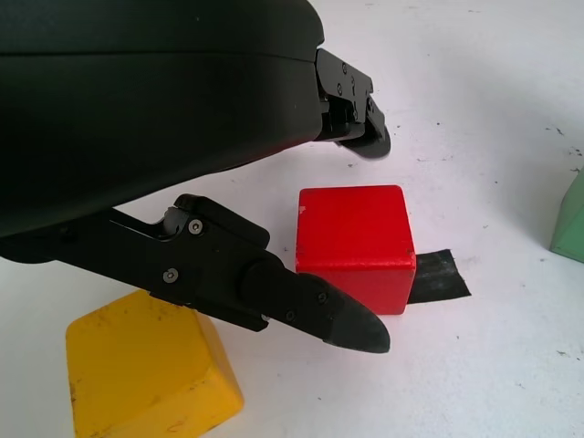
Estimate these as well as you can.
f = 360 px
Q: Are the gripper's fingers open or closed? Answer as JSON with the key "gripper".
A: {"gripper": "open"}
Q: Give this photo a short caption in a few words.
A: Black gripper above colored blocks
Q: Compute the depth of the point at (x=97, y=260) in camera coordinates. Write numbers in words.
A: seven centimetres
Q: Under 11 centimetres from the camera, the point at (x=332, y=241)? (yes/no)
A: no
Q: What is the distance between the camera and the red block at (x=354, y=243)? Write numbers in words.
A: fourteen centimetres
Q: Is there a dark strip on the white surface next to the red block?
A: Yes, a dark strip lies on the surface beside the red block.
